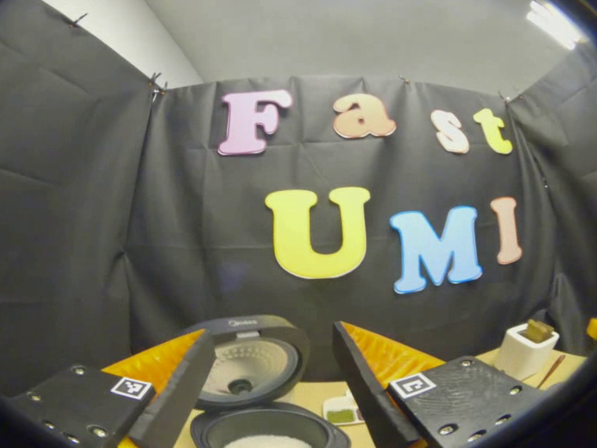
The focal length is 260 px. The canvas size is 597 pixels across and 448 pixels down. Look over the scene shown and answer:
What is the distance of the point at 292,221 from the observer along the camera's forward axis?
2.636 feet

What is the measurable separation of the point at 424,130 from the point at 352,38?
170.3 cm

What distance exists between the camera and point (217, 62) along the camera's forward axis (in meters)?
2.08

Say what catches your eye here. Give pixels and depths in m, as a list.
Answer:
- lid [248,362]: 0.392 m

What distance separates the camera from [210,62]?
2077mm

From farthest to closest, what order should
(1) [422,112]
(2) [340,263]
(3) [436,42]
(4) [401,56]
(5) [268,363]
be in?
(4) [401,56]
(3) [436,42]
(1) [422,112]
(2) [340,263]
(5) [268,363]

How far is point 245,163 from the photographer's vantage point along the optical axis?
0.87 metres

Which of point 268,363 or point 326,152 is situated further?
point 326,152

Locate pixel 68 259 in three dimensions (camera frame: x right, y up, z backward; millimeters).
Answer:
(-671, -144, -506)

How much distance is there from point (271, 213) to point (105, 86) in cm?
89.6

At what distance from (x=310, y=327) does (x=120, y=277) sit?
681 millimetres

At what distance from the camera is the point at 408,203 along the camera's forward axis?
0.80 m

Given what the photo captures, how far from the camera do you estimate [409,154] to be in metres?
0.84

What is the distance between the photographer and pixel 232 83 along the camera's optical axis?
0.98m

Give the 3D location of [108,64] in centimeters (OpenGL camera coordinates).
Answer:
(-77.9, 74.0, -60.6)

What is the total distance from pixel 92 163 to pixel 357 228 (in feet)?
3.08

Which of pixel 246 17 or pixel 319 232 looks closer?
pixel 319 232

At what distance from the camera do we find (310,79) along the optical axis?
3.127 ft
